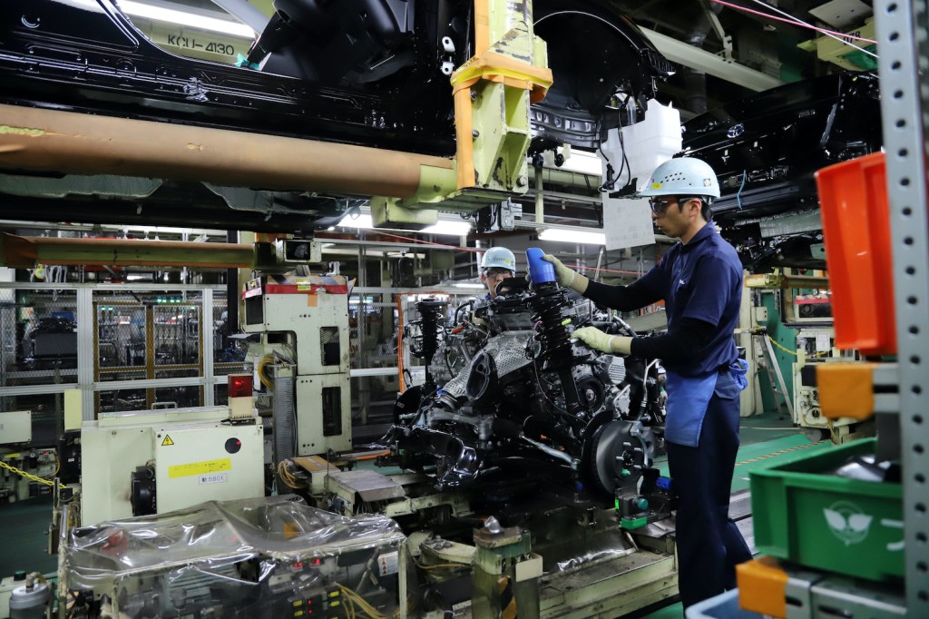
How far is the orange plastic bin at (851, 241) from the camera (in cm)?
106.8
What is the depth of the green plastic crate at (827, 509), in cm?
107.7
